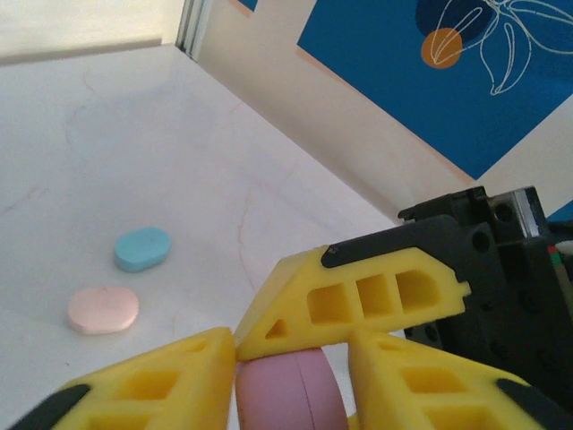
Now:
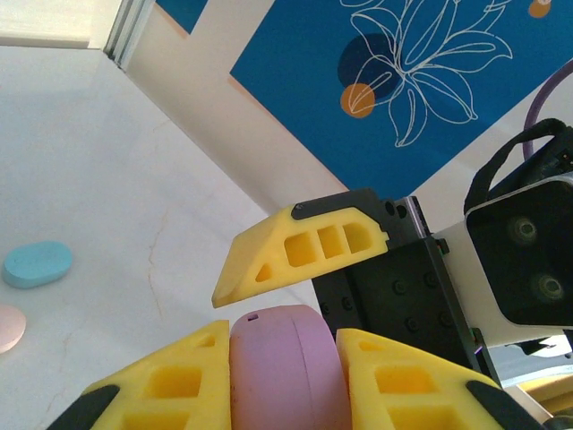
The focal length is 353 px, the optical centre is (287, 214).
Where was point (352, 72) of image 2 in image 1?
[433, 16]
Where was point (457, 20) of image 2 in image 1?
out of view
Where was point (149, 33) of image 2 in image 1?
[215, 19]
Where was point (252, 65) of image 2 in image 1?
[319, 32]
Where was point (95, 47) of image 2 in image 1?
[167, 43]
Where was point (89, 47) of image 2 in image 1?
[163, 43]
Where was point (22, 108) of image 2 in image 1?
[113, 109]
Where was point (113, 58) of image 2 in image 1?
[184, 50]
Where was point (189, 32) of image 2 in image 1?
[252, 9]
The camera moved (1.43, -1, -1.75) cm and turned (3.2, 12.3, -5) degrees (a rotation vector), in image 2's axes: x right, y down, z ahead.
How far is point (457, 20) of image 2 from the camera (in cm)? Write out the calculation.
In image 1: out of view, so can't triangulate
Depth ≈ 53.2 cm
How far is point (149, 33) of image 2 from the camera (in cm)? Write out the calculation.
In image 1: (215, 19)
Lens distortion: small
With the camera's turn undone = (215, 19) rotated by (-3.2, -12.3, 5) degrees = (152, 24)
Disparity in y = 24 - 33 = -9 px, too small to triangulate
Depth ≈ 72.9 cm
